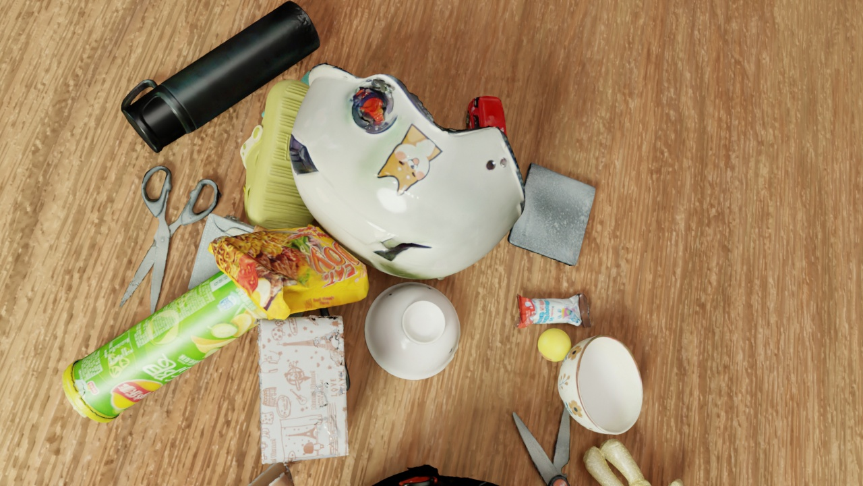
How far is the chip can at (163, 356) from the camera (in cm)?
63.0
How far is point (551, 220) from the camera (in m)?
0.814
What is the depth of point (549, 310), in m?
0.768
